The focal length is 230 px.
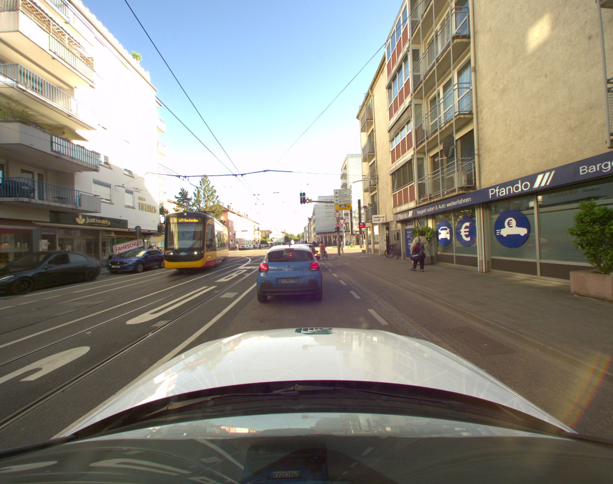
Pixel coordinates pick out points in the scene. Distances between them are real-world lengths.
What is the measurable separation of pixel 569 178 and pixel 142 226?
27251 millimetres

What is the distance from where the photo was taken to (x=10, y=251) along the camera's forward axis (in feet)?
40.7

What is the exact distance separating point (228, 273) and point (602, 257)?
13.0 metres

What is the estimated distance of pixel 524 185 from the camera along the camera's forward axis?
6.16 m

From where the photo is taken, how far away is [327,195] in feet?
244

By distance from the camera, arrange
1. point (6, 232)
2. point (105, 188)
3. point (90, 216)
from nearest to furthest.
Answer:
point (6, 232), point (90, 216), point (105, 188)

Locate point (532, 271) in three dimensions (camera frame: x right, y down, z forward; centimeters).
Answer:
(641, 89, 664)

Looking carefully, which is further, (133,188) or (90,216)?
(133,188)

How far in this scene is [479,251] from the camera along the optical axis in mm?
8350

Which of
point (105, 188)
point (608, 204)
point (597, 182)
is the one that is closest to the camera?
point (608, 204)

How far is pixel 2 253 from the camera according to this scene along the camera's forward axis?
12518 mm

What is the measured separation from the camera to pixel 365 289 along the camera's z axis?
7369 mm

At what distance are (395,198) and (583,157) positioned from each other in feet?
29.9

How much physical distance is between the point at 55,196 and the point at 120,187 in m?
4.48

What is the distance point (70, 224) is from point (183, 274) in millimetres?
9566

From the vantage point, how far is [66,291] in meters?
9.27

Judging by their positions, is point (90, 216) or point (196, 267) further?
point (90, 216)

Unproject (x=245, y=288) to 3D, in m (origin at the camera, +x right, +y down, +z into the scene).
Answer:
(-2.23, 1.62, 7.79)

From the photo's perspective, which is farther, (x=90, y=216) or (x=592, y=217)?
(x=90, y=216)

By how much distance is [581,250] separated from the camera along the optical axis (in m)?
4.53

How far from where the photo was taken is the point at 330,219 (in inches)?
2925

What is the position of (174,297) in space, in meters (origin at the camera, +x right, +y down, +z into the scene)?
(-4.05, 1.66, 6.80)

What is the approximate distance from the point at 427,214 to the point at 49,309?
14.5 metres
